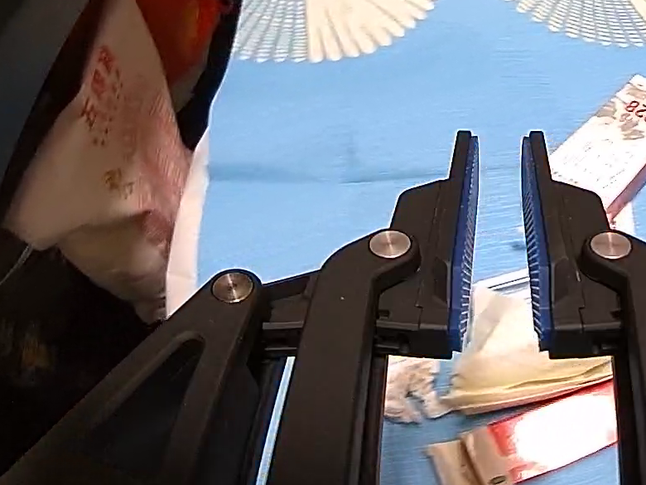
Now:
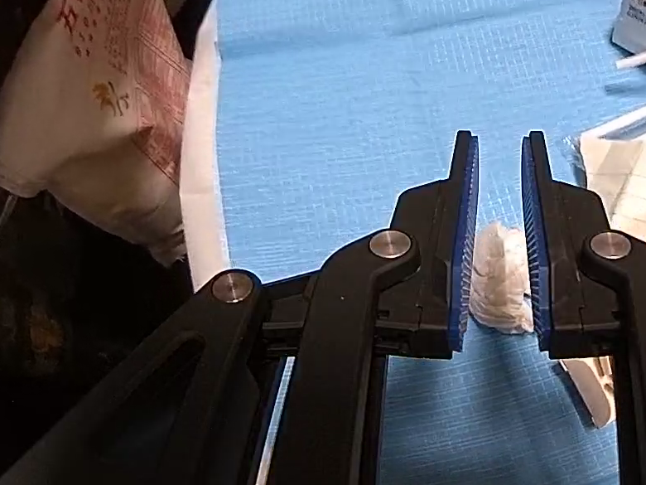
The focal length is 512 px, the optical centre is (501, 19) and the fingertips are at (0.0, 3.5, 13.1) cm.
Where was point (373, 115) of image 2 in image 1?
[321, 242]
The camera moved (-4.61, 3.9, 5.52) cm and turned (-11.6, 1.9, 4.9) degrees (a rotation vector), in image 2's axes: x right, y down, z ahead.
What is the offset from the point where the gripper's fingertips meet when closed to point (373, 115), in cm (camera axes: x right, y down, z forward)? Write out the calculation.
In image 1: (321, 242)
Lens distortion: too large to triangulate
Estimated depth ~ 21.8 cm
Right of the camera ~ -5.7 cm
Down from the camera ~ 4.2 cm
From the fingertips = (right, down, depth) - fingertips = (-5.7, 4.2, 21.8) - (0.0, 3.5, 13.1) = (-5.7, 0.7, 8.7) cm
If I closed now, would that point be between the fingertips? no
